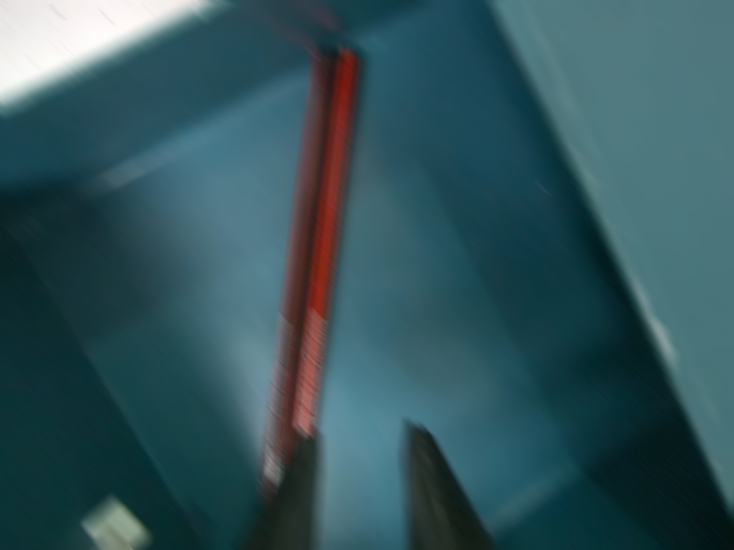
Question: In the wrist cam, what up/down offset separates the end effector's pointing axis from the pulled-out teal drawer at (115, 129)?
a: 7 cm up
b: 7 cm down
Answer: a: 7 cm up

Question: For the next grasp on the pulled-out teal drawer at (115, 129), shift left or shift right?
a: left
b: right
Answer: a: left

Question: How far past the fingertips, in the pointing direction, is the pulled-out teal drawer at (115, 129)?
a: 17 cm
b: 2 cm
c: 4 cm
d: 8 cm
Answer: c: 4 cm

